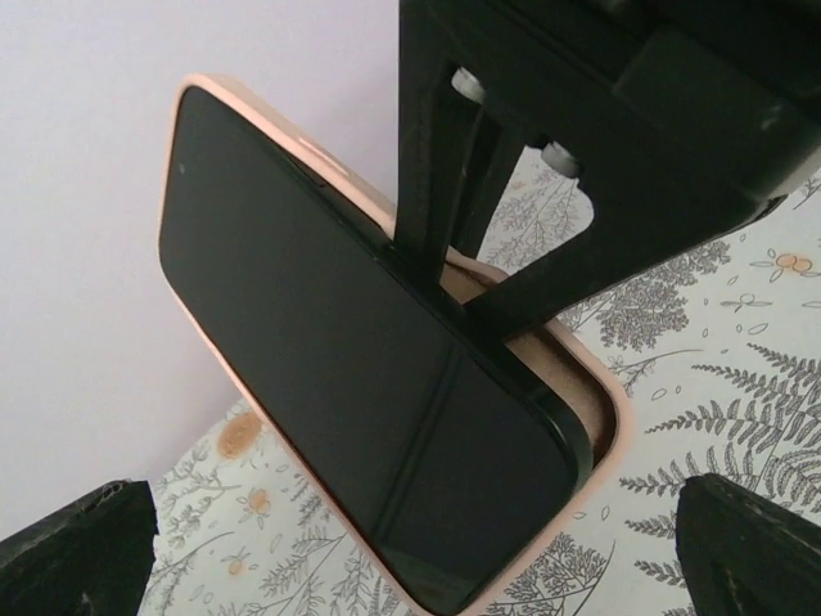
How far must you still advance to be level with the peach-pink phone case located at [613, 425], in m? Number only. 0.019
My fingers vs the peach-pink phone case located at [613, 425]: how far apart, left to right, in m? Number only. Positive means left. -0.040
